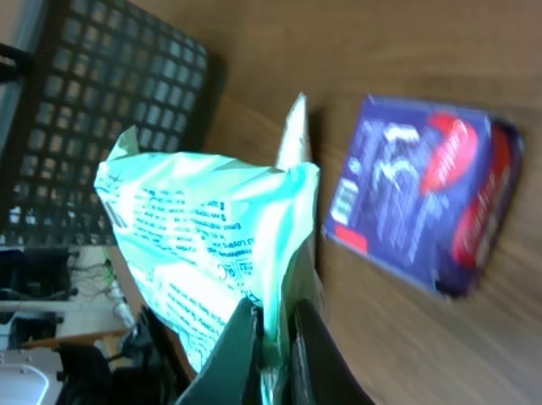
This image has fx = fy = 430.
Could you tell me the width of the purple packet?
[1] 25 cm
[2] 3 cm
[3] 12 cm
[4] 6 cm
3
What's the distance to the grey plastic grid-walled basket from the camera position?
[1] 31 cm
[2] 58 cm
2
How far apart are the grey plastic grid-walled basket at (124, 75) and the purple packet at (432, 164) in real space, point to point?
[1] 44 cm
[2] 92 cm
1
